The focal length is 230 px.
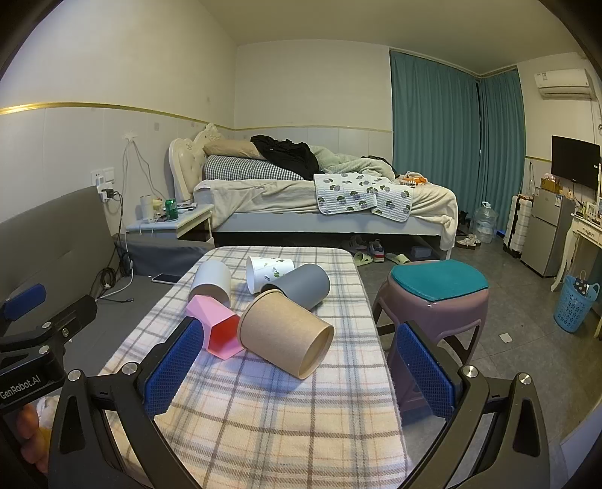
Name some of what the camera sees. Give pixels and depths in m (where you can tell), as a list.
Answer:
- blue basket (576, 301)
- teal cushion (437, 297): 0.473 m
- pink cup (218, 327)
- brown cup (286, 335): 0.234 m

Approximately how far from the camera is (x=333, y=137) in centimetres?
268.5

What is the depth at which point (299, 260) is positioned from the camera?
22.53 inches

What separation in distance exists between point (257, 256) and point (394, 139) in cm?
290.3

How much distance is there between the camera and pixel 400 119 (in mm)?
2547

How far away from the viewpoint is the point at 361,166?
5.804ft

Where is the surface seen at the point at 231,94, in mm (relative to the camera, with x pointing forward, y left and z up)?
(2395, 891, 2045)

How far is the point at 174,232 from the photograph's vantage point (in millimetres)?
1055

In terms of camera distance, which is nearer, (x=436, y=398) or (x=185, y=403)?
(x=436, y=398)

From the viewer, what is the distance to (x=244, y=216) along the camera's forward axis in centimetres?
155.6

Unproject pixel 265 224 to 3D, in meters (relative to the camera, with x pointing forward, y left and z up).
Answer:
(1.568, 0.242, 0.192)

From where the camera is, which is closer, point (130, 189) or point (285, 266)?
point (285, 266)

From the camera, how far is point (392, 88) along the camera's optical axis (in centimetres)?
237.4

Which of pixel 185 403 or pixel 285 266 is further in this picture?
pixel 285 266

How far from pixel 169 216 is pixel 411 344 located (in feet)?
4.133

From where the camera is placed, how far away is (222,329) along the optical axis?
297mm

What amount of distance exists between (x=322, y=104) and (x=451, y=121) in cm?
193.2

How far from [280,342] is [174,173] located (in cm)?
161.3
